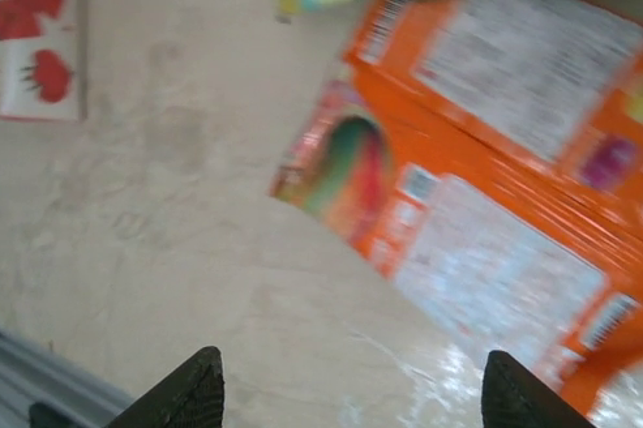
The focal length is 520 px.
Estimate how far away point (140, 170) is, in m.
0.356
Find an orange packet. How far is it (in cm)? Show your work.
Pixel: (523, 193)
Opposite edges: (459, 345), (616, 14)
Size in the image = √((616 − 459)² + (345 − 14)²) = 366 px
Actual size ≈ 12.3 cm
Distance = focal length × actual size ÷ size in the image = 520 × 12.3 ÷ 366 = 17.5 cm
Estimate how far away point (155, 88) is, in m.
0.334
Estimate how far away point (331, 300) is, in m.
0.261
